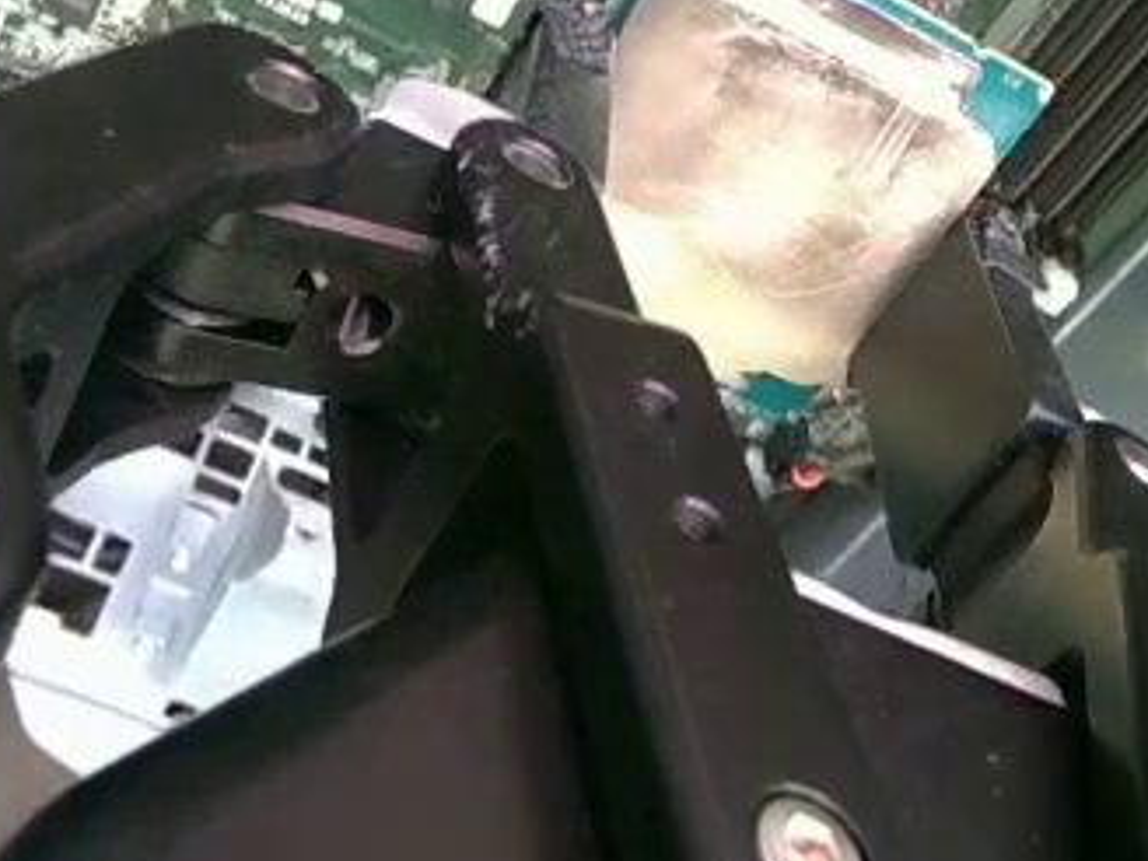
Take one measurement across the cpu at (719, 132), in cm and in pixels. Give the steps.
True size ≈ 3.9 cm
Edge pixels: (609, 69), (921, 249)
Apparent size = √((921 - 609)² + (249 - 69)²) = 360 px
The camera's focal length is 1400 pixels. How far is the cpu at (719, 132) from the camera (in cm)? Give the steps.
Distance from the camera = focal length × true size / apparent size = 1400 × 3.9 / 360 = 15.2 cm
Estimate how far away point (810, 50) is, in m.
0.14
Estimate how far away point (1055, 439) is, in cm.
12.4
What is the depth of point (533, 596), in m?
0.08
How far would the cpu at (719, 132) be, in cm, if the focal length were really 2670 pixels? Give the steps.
Distance from the camera = focal length × true size / apparent size = 2670 × 3.9 / 360 = 28.9 cm
